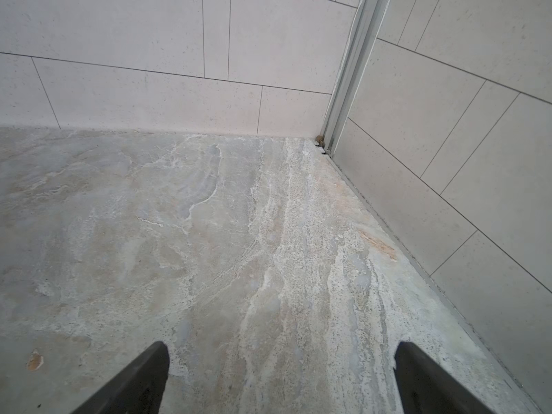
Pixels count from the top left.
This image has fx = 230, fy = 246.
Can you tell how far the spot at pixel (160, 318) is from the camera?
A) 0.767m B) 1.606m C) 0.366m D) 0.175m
D
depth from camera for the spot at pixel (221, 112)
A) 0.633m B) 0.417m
B
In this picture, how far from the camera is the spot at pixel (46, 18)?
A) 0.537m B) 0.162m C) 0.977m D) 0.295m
D
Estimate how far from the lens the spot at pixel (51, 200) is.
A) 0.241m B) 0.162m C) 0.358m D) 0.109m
A
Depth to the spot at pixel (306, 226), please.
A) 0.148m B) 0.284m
B
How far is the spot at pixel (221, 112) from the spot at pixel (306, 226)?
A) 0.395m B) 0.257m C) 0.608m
B
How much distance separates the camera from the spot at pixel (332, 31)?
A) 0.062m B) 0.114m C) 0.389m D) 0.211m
C
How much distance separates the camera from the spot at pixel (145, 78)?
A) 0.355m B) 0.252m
A
